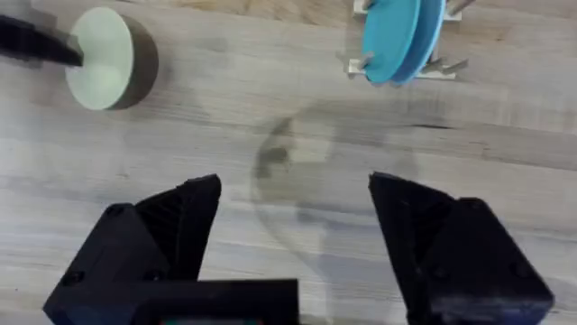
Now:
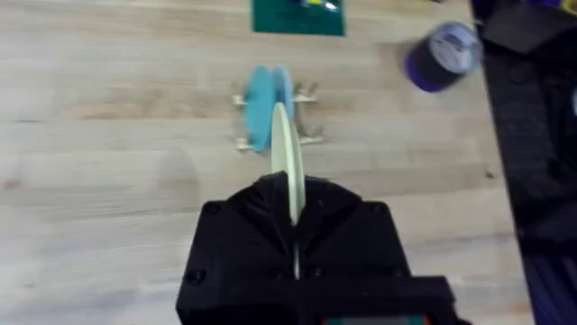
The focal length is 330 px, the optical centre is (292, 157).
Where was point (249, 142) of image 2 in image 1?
[364, 66]
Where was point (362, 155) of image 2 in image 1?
[500, 106]
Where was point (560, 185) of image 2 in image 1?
out of view
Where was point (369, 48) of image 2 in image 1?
out of view
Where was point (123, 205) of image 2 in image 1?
[211, 114]
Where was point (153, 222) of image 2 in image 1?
[240, 139]
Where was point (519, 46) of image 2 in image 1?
out of view
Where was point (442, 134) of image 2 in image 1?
out of view
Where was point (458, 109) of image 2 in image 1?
out of view
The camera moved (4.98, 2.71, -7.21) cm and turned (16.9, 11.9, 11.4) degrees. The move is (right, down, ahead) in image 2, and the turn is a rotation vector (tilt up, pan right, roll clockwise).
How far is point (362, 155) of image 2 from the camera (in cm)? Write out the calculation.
In image 1: (500, 106)
Lens distortion: small
Without the rotation = (500, 106) rotated by (-16.9, -11.9, -11.4) degrees = (409, 174)
Disparity in x = 409 − 362 = 47 px
Pixels from centre = 409 − 292 = 117 px
Depth = (focal length × move right − pixels from centre × move ahead) / disparity = (330 × 4.98 − 117 × (-7.21)) / 47 = (1643.4 − (-843.57)) / 47 = 2486.97 / 47 = 52.9 cm
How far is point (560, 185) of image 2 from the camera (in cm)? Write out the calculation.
In image 1: out of view, so can't triangulate
Depth ≈ 169.9 cm
